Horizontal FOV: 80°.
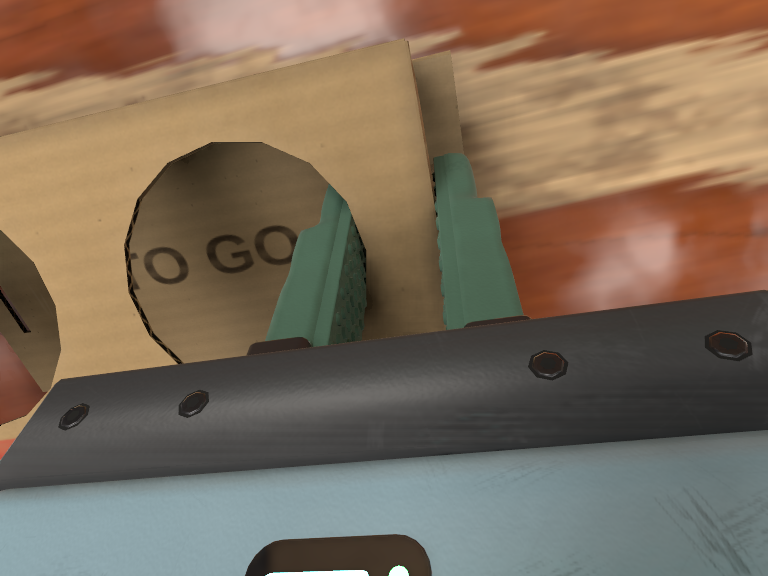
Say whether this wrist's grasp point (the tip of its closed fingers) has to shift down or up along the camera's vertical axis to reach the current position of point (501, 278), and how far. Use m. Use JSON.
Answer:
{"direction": "down", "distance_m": 0.029}

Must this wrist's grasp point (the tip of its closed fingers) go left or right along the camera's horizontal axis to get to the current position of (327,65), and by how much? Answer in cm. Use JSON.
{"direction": "left", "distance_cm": 2.0}

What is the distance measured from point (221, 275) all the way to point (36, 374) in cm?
12.6

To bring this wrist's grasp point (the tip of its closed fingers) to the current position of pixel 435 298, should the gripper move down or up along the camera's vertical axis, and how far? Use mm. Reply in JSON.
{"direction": "down", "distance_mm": 34}

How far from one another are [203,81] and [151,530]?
207 mm

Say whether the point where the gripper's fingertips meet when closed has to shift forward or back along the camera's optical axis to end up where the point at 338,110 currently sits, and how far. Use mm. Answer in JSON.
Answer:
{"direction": "back", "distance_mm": 29}

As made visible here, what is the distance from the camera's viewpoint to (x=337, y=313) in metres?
0.098

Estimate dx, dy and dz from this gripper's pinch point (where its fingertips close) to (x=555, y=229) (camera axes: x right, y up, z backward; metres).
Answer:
(0.070, -0.005, -0.054)

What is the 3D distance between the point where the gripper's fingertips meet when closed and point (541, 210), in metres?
0.083

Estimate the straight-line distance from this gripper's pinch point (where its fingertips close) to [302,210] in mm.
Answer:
58

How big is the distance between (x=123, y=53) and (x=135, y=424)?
0.212 meters

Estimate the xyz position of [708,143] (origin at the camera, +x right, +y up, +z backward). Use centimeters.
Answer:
(13.4, 6.0, -19.0)

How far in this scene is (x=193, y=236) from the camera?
200 mm

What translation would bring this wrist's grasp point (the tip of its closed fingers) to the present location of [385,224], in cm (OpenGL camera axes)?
(-0.5, -1.4, 2.5)

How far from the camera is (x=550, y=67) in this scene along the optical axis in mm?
192

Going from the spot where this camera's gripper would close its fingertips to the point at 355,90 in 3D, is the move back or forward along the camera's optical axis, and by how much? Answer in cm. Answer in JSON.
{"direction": "back", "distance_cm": 3.1}

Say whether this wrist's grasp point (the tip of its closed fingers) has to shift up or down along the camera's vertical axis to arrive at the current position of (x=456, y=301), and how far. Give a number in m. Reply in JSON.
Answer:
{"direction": "down", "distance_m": 0.034}

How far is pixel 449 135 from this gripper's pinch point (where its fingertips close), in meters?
0.041

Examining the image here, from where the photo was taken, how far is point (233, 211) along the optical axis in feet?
0.636

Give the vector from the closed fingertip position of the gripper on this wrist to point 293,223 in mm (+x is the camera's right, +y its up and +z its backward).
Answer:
(-44, -4, -45)
